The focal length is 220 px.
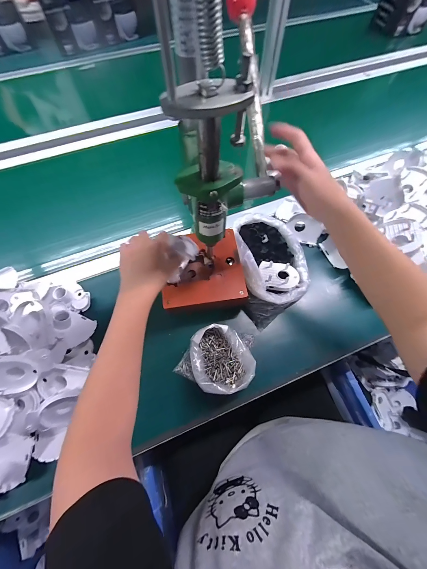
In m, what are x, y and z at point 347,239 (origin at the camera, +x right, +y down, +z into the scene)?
(0.188, -0.063, 0.312)

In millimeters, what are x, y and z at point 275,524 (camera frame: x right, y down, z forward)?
(61, 237, 218)

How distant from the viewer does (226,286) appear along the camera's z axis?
0.404 metres

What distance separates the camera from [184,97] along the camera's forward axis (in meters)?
0.170

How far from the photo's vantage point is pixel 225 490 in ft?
0.859

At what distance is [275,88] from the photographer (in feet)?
2.485

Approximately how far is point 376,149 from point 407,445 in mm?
1318

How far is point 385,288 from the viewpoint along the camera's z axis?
0.311 meters

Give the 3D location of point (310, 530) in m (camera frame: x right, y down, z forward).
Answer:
(0.091, 0.231, 0.208)

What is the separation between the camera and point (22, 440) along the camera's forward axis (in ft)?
1.113

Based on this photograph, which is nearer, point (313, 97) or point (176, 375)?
point (176, 375)

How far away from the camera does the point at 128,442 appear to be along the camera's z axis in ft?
0.863

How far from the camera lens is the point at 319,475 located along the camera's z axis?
25.6cm

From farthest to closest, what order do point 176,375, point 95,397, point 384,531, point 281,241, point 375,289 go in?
point 281,241 > point 176,375 > point 375,289 > point 95,397 > point 384,531

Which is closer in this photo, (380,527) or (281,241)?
(380,527)

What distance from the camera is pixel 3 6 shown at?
76.8 cm

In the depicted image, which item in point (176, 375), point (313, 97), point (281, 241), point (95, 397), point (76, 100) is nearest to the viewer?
point (95, 397)

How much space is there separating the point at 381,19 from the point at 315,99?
32.3 centimetres

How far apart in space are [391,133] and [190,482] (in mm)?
1538

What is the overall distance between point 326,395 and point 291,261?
1.209ft

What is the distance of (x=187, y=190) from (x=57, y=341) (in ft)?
1.100

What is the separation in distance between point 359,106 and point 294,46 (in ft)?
2.159
